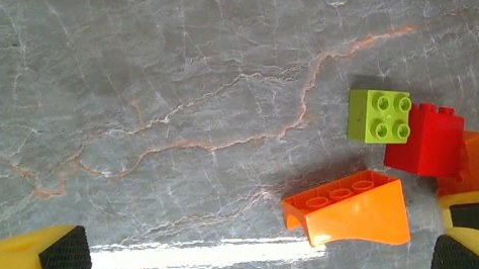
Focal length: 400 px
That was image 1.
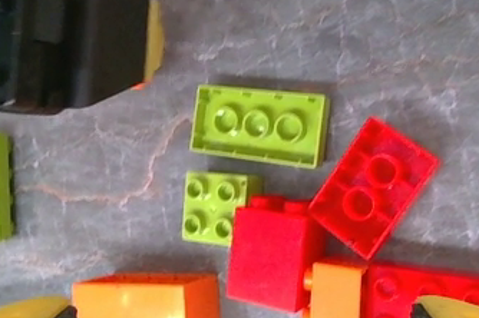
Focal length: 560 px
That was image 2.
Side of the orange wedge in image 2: left.
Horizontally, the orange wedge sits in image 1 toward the right.
